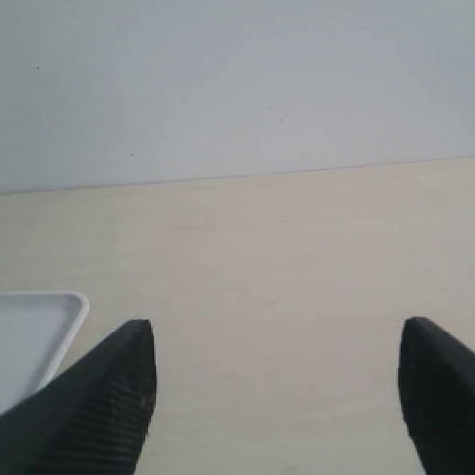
- In the left-right direction, how far is the white tray at <16, 335> from the fingers, in inches?
= 8.6 left
- Along the gripper's pointing direction, how far is the fingertip plane from the white tray at <16, 335>, in inches?
= 10.2
